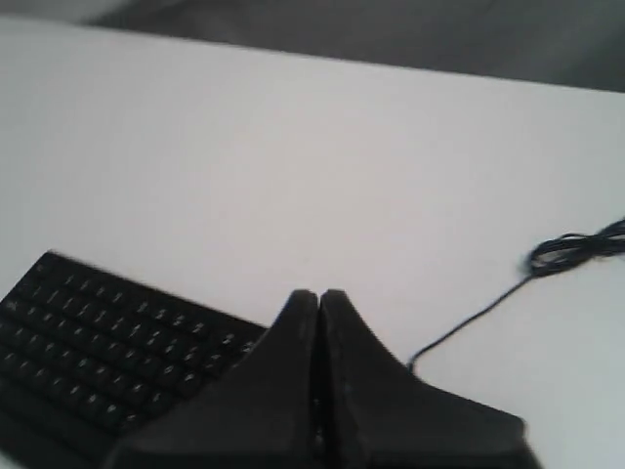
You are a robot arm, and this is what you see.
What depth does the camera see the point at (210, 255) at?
About 0.450m.
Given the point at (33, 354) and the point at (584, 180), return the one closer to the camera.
The point at (33, 354).
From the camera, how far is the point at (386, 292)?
About 0.401m.
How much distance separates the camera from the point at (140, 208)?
About 0.505m.
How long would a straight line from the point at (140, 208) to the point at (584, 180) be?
About 0.436m.
